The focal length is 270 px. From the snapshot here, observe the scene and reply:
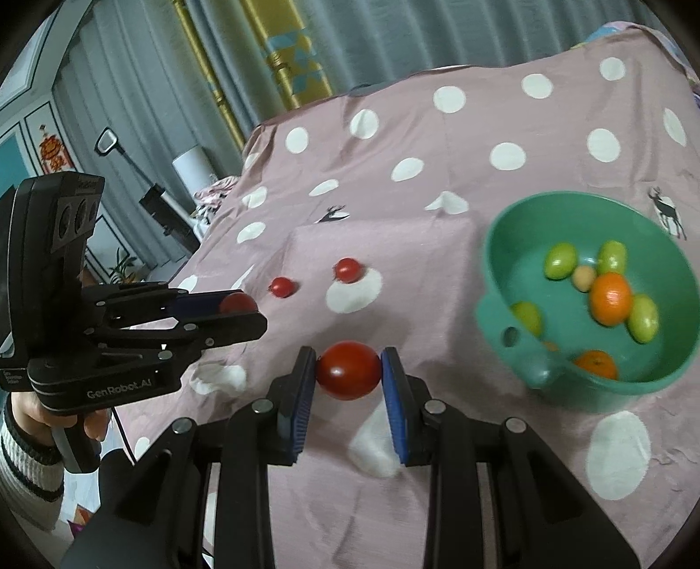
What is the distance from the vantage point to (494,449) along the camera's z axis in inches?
2.38

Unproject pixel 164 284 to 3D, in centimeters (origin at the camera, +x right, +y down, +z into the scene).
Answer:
(-13.5, 0.0, 16.4)

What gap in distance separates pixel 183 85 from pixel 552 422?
1.630 metres

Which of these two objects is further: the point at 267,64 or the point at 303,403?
the point at 267,64

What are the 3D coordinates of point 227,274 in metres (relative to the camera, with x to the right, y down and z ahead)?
(-0.224, -0.018, 0.457)

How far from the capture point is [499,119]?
1.296ft

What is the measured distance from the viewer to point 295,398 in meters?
0.082

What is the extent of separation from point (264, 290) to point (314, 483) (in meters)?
0.270

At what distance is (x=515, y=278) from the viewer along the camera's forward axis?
0.226m

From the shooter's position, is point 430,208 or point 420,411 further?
point 430,208

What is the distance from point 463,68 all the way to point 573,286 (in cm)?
52.1

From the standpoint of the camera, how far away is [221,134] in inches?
43.04

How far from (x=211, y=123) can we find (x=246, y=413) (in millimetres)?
1445

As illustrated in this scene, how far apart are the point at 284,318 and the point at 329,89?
99.3 cm

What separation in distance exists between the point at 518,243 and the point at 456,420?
0.214 metres

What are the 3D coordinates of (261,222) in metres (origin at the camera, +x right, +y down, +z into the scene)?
(-0.196, -0.137, 0.568)

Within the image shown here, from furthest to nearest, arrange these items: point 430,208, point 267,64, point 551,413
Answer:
point 267,64, point 430,208, point 551,413

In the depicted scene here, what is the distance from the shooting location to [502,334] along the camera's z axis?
131mm

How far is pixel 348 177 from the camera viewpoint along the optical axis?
1.923ft

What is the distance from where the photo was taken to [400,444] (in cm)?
7.0

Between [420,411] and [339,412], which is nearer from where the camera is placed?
[420,411]

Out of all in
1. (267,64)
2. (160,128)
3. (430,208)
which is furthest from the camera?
(160,128)

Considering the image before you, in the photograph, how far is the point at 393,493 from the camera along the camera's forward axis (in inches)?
4.88
